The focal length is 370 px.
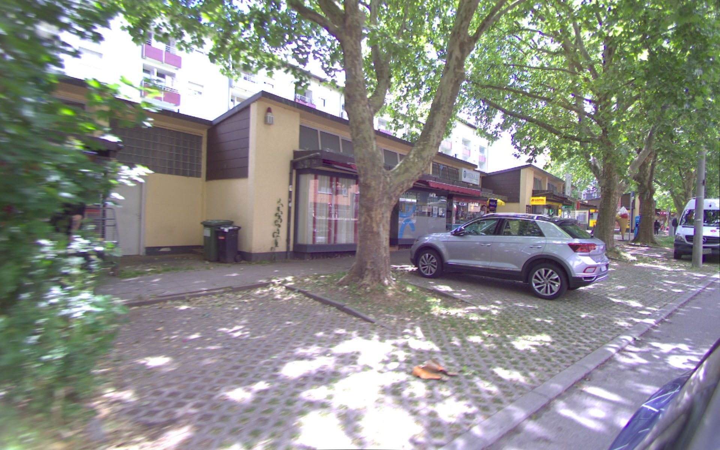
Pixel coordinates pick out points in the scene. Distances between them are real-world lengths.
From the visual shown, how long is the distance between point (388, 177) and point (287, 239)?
478 centimetres

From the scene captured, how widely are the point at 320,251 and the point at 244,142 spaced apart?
3704 mm

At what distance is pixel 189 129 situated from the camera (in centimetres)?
1107

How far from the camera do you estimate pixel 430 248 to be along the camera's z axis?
345 inches

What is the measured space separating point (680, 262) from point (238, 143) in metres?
15.7

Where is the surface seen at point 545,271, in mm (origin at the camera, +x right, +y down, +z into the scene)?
(3598, 928, 7042)

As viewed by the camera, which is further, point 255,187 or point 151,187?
point 151,187

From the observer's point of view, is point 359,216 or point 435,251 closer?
point 359,216

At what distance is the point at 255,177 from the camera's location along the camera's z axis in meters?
9.62

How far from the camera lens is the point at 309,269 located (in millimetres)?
8332

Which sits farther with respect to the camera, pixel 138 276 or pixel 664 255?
pixel 664 255

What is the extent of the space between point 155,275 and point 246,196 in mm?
3187

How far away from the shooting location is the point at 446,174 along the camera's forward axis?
18076mm

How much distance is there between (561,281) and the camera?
685 cm

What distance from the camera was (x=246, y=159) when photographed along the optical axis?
9.90 metres

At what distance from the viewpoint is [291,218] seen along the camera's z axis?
10.5m

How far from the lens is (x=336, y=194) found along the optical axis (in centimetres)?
1111

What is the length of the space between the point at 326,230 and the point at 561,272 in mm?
6174

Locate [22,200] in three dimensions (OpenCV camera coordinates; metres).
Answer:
(-2.62, -0.15, 2.93)

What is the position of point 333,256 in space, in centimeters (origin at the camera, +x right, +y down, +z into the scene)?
(-64, 104, 1122)

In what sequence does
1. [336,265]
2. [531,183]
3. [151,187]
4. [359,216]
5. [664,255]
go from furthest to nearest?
[531,183] → [664,255] → [151,187] → [336,265] → [359,216]

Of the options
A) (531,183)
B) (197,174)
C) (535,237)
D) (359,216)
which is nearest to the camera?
(359,216)

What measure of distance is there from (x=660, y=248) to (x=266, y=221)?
2063 cm
